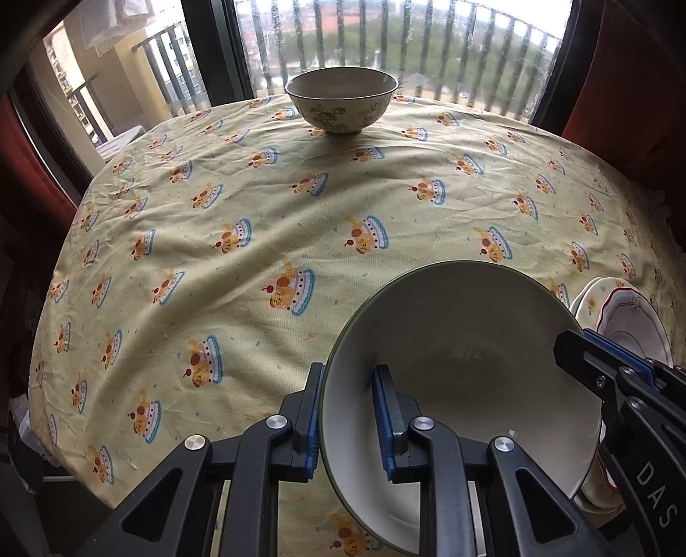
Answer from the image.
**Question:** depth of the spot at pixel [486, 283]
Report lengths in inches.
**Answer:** 4.6 in.

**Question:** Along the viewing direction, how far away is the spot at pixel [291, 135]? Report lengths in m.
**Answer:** 0.308 m.

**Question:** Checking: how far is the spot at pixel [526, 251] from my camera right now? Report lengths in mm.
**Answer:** 217 mm.

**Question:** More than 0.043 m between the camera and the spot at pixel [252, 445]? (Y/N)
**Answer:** Y.

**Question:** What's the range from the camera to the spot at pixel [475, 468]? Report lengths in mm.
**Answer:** 56 mm.

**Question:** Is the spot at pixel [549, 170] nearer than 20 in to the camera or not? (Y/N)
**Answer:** Y.

